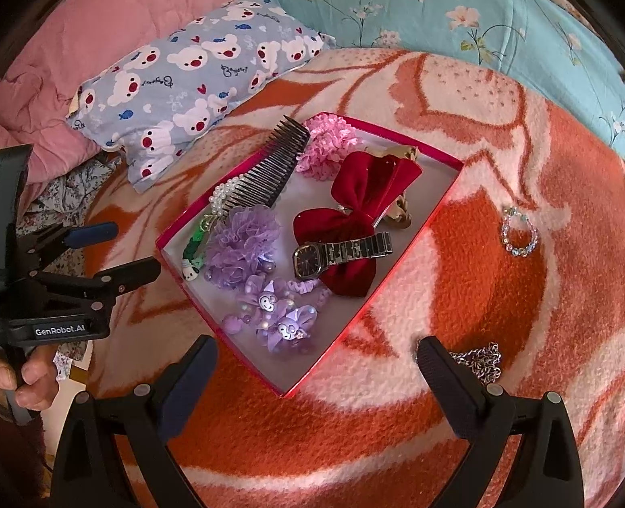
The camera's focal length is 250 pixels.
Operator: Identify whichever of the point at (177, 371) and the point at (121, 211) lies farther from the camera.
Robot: The point at (121, 211)
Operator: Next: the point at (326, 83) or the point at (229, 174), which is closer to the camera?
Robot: The point at (229, 174)
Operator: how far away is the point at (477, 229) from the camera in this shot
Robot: ~21.5 centimetres
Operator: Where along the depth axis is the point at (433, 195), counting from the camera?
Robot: ~23.5 centimetres
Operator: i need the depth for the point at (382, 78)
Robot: ~36.5 centimetres
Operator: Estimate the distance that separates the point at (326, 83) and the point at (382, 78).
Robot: ~10.7 centimetres
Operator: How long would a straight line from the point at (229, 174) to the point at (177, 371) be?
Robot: ~24.1 centimetres
